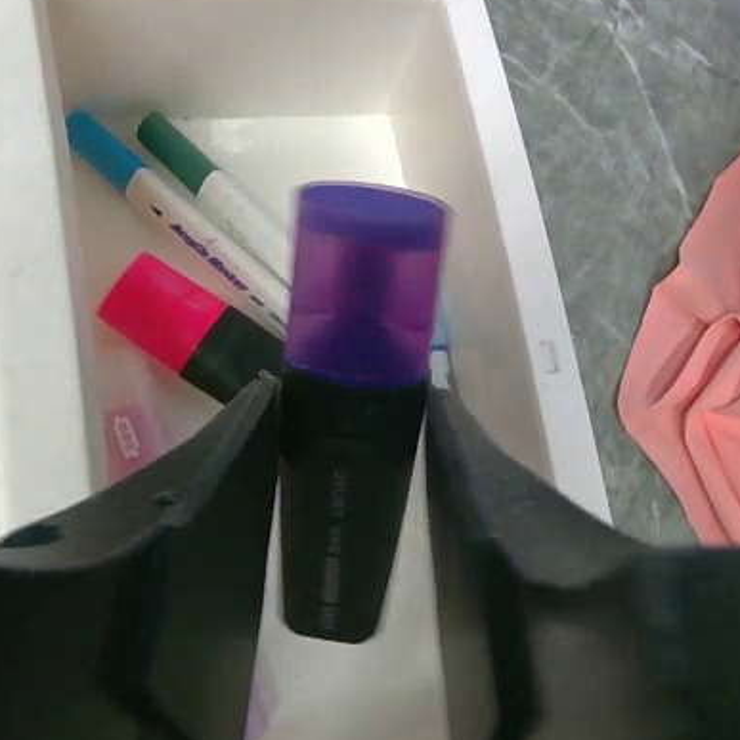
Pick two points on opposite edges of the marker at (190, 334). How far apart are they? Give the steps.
Real size ≈ 2.8 cm
Endpoints: (168, 370), (217, 294)
Size in the image = √((217 − 168)² + (370 − 294)²) = 90 px
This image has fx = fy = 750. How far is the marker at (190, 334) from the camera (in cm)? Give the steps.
Distance = focal length × real size / size in the image = 750 × 2.8 / 90 = 23.3 cm
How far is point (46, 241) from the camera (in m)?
0.157
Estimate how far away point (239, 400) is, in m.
0.132
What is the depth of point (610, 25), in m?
0.522
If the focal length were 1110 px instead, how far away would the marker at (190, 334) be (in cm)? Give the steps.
Distance = focal length × real size / size in the image = 1110 × 2.8 / 90 = 34.5 cm
